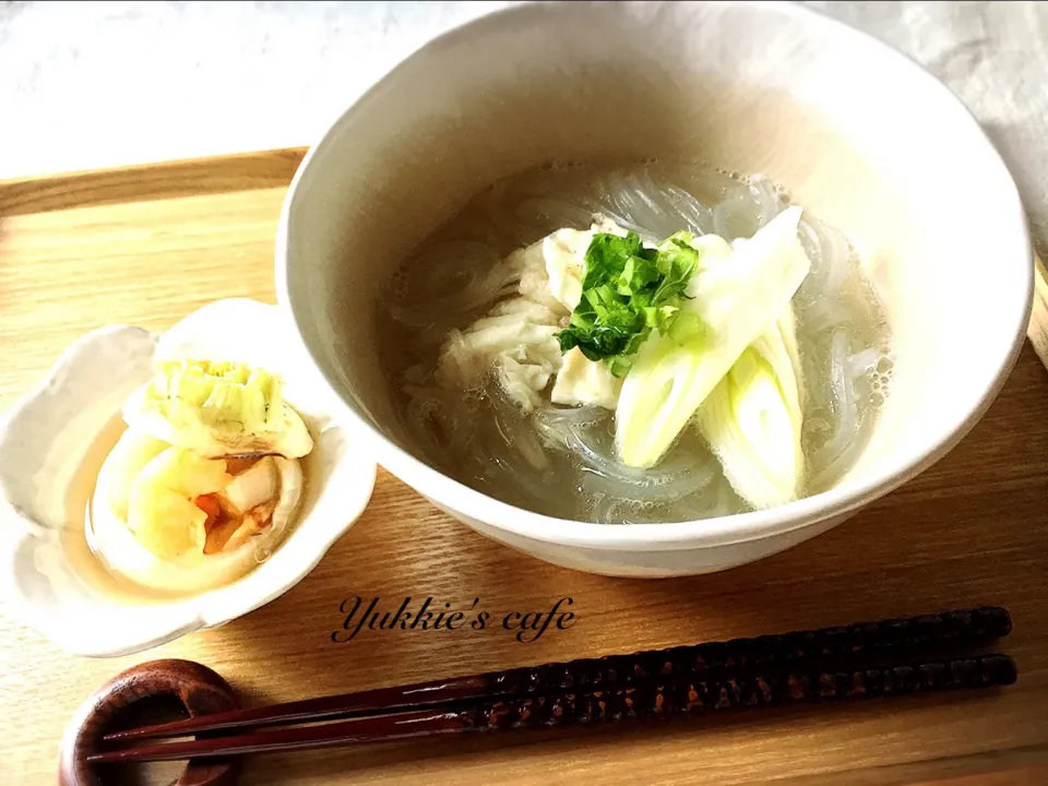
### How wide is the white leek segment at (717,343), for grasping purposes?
0.7 in

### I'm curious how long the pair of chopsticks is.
8.4 in

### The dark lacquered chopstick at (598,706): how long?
8.3 in

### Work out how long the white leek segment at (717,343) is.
3.1 in

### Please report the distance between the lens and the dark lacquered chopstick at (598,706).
12.1 in

